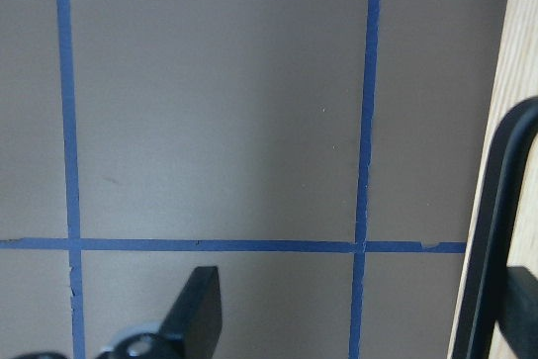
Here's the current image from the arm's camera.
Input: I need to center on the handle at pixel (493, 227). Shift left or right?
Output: right
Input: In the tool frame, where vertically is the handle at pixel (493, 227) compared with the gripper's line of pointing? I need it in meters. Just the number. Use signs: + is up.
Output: +0.026
